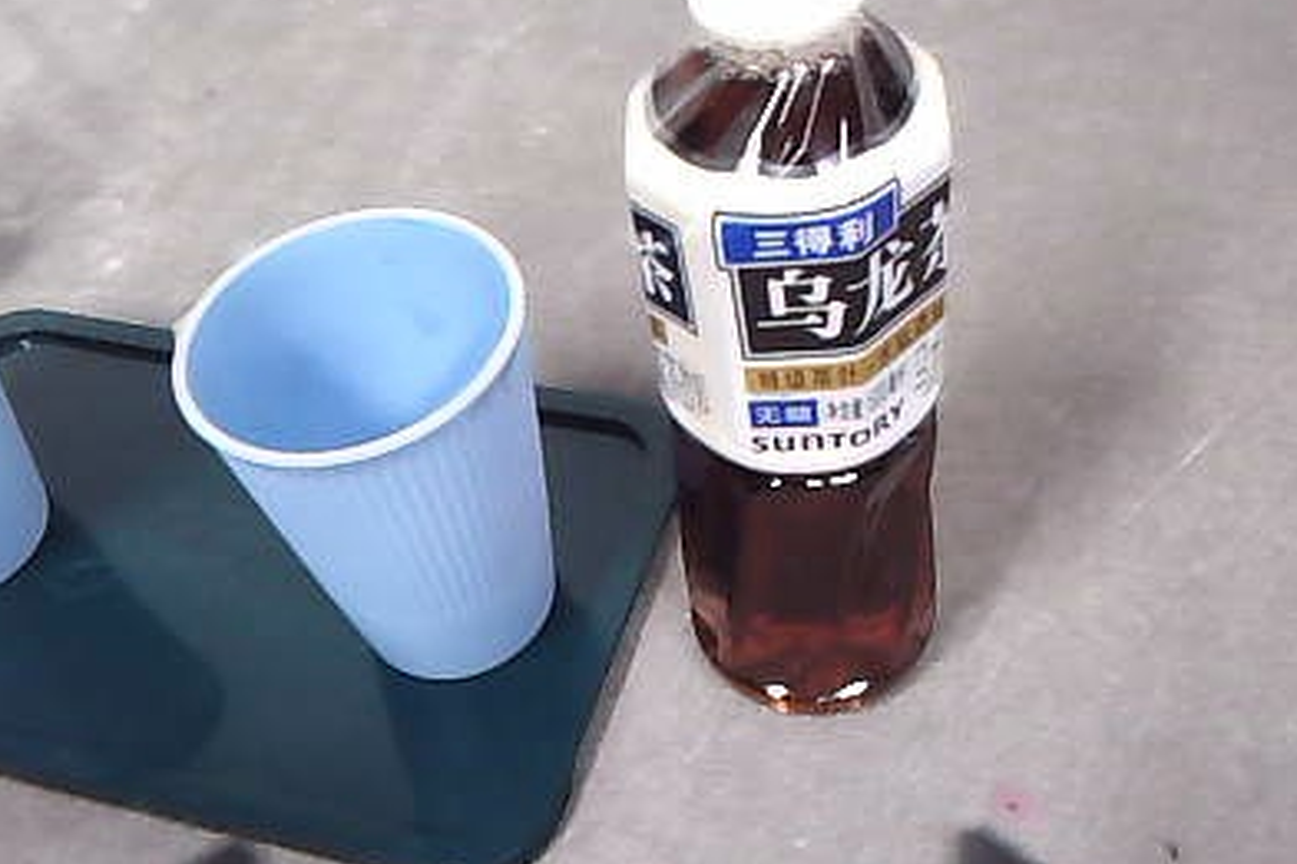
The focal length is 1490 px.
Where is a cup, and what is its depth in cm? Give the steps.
Position in the image: (355, 379)
Edge pixels: (272, 244), (555, 593)
Apparent size = √((555 − 272)² + (593 − 244)²) = 449 px
Actual size ≈ 11.8 cm
Distance = focal length × actual size ÷ apparent size = 1490 × 11.8 ÷ 449 = 39.2 cm
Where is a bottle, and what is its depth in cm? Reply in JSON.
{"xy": [789, 140], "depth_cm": 25.4}
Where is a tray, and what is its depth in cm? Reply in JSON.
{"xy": [163, 670], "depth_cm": 42.2}
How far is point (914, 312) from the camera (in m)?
0.283
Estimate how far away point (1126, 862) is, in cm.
35.0
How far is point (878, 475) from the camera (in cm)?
31.1
